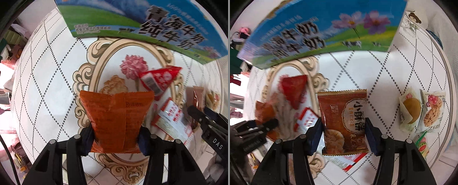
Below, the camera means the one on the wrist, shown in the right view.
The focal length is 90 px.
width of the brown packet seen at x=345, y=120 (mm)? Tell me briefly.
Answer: Just about 49 mm.
